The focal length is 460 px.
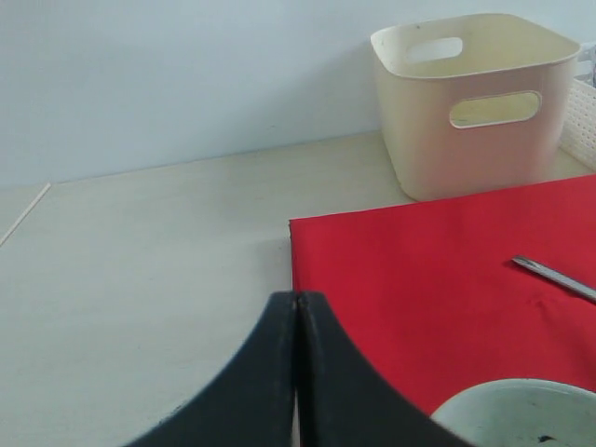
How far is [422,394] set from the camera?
1.001 feet

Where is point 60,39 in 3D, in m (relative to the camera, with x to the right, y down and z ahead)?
(-0.315, -0.219, 0.621)

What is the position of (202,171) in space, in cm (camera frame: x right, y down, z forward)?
(-14.0, -4.6, 68.5)

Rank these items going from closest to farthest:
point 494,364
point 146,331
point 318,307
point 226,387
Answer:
point 226,387 → point 318,307 → point 494,364 → point 146,331

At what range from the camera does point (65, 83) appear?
2.135 ft

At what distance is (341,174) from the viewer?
24.11 inches

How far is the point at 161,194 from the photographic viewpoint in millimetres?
641

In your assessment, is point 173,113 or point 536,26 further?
point 173,113

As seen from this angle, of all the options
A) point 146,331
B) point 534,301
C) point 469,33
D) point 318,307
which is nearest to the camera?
point 318,307

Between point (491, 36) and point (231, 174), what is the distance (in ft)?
1.39

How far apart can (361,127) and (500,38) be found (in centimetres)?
22.8

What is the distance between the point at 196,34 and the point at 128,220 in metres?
0.27

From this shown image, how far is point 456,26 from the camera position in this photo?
0.67 metres

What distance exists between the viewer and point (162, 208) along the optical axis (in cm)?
60.2

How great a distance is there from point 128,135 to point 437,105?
1.522 feet

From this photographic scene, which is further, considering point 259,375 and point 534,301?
point 534,301

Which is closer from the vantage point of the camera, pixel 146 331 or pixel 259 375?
pixel 259 375

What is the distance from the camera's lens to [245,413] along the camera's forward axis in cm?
6.5

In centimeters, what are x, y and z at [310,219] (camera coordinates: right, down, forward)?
(1.6, 1.8, 49.6)

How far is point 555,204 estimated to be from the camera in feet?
1.49

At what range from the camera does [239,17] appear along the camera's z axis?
0.63 m

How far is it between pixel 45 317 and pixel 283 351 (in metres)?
0.44

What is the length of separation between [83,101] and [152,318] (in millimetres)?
393
